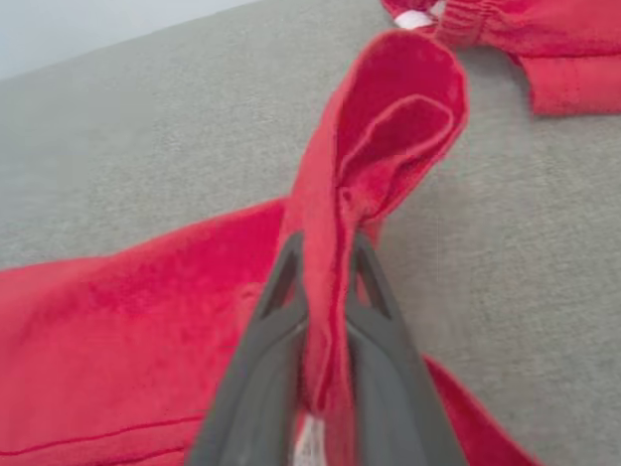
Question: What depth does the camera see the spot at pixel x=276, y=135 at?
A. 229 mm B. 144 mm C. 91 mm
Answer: A

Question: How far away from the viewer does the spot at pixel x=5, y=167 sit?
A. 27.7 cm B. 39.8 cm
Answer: A

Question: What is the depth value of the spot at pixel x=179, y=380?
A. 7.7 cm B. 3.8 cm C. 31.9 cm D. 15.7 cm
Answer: D

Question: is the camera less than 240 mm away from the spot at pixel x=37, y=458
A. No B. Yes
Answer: B

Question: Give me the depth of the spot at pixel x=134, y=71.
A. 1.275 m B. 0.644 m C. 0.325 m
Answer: C

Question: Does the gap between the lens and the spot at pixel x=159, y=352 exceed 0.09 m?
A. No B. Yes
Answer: B

